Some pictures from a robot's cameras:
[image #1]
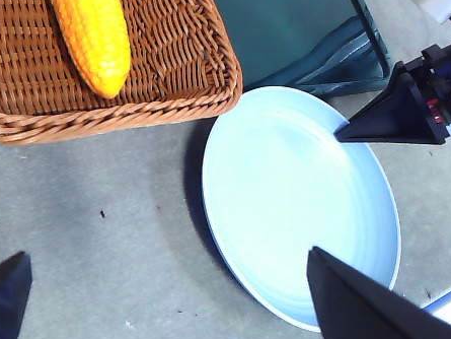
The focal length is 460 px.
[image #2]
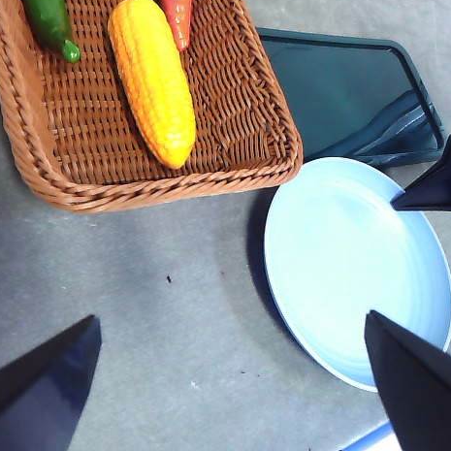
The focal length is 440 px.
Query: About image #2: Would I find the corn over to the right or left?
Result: left
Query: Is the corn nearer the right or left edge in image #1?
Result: left
